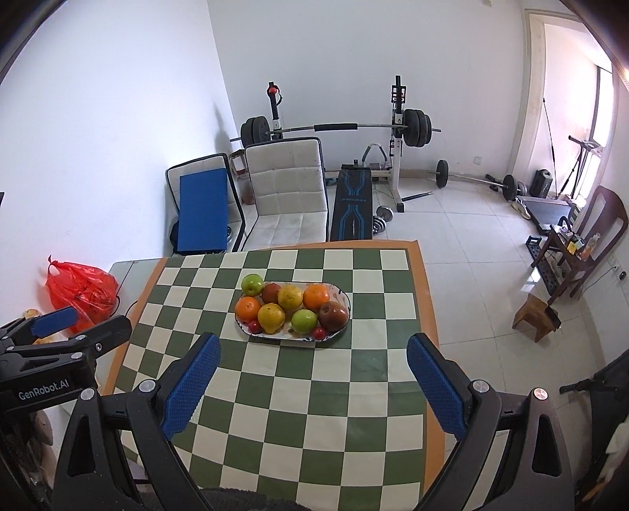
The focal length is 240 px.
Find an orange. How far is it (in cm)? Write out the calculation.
Pixel: (247, 307)
Edges: (242, 322), (251, 296)
Span in the image = √((251 - 242)² + (322 - 296)²) = 28 px
Real span ≈ 6.4 cm
Distance = focal length × real span / span in the image = 240 × 6.4 / 28 = 54.9 cm
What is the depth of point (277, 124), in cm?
172.4
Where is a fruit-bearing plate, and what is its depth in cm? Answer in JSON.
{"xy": [287, 332], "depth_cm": 54.2}
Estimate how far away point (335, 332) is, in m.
0.511
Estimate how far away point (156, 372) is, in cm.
50.0
